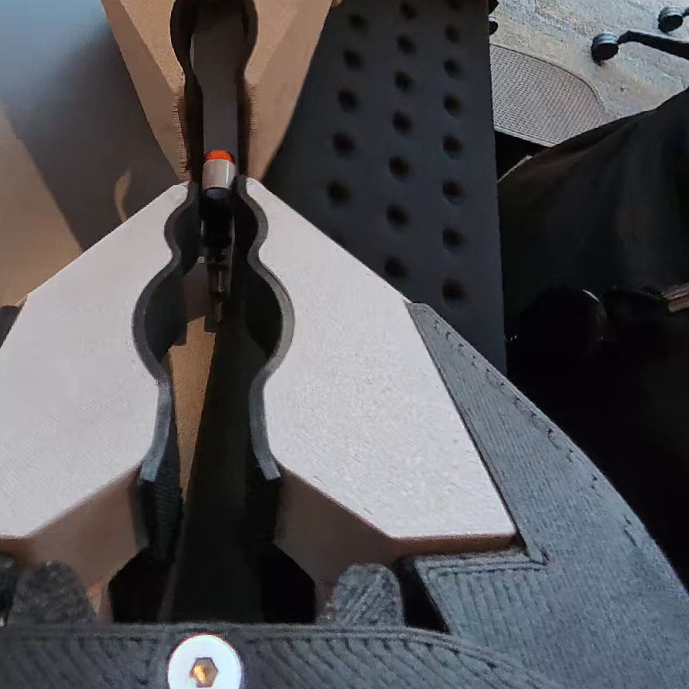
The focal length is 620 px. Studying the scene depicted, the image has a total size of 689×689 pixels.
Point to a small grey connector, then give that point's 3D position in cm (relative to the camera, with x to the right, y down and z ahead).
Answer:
(217,174), at (-3.0, -4.0, 13.5)

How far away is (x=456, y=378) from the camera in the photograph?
0.089 metres

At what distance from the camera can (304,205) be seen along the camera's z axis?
0.202 meters

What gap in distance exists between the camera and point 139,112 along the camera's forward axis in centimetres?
20.3

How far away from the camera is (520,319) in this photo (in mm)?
277

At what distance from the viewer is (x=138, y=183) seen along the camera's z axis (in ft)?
0.642

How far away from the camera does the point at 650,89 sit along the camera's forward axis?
177.1cm

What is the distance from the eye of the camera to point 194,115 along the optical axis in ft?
0.460

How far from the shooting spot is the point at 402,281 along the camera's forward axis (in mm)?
213
